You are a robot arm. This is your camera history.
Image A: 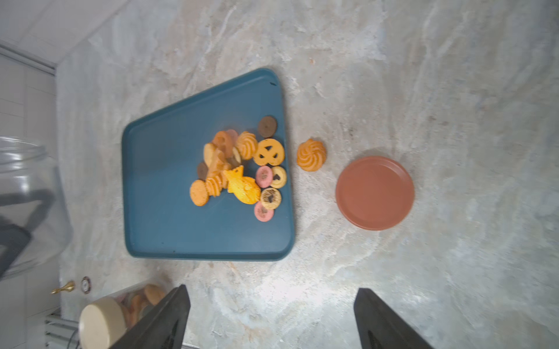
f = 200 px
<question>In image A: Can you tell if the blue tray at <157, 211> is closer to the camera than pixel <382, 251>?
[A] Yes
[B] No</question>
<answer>[B]</answer>
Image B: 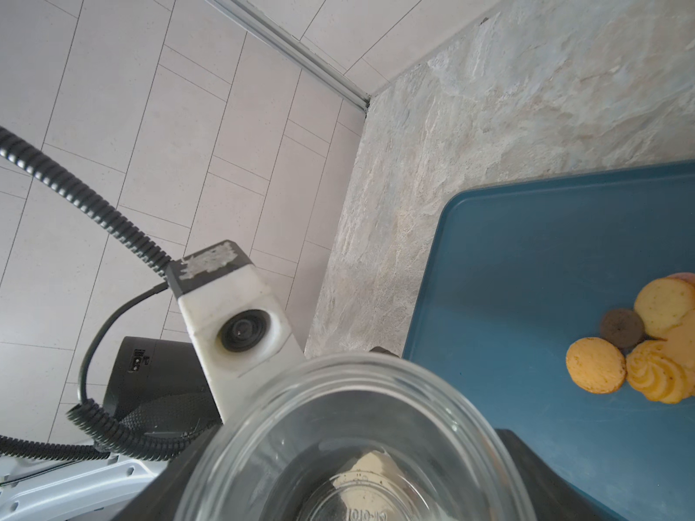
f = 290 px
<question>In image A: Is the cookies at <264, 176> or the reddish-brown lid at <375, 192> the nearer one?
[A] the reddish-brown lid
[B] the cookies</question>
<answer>[A]</answer>
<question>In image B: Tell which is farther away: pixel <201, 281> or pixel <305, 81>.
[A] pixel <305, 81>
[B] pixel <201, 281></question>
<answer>[A]</answer>
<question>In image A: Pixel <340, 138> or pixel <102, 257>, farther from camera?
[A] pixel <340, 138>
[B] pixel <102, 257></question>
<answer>[B]</answer>
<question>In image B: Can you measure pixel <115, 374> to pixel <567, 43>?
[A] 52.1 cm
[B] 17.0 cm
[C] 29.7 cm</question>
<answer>[A]</answer>
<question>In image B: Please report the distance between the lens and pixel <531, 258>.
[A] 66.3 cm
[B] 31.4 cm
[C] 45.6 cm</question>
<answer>[B]</answer>
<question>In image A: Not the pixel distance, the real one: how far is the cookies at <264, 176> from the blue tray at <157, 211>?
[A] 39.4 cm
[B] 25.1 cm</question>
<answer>[B]</answer>
